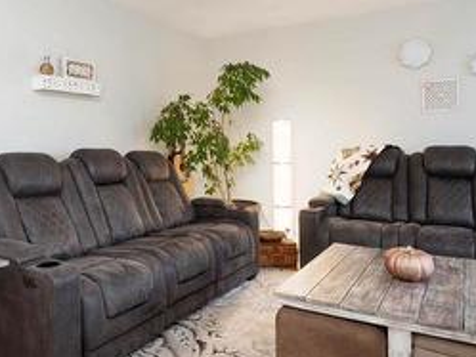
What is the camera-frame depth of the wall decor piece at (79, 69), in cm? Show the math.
Edges: (62, 67), (95, 72)
Real size across the view: about 26.9 cm
Size in the image = sqrt((95 - 62)^2 + (72 - 67)^2) = 33 px
Focal length: about 430 px
Depth = focal length * real size / size in the image = 430 * 26.9 / 33 = 350.5 cm
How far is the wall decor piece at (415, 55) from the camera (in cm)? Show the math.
Edges: (398, 54), (433, 54)
Real size across the view: about 31.7 cm
Size in the image = 433 - 398 = 35 px
Depth = focal length * real size / size in the image = 430 * 31.7 / 35 = 389.5 cm
